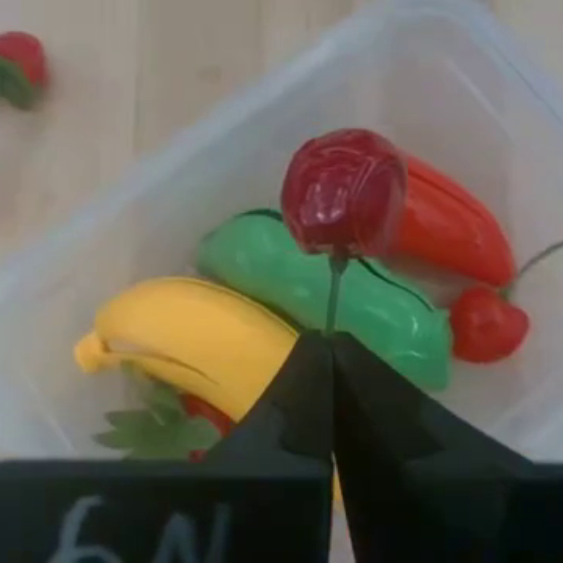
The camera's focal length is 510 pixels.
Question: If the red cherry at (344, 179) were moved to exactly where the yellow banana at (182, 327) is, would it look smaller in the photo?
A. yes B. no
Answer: A

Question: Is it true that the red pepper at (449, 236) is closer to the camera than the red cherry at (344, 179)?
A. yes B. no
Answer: B

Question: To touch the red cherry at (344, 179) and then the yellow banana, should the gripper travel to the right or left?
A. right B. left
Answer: B

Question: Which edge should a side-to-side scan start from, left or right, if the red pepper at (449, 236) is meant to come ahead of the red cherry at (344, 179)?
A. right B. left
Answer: A

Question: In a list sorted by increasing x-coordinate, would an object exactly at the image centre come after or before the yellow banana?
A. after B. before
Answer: A

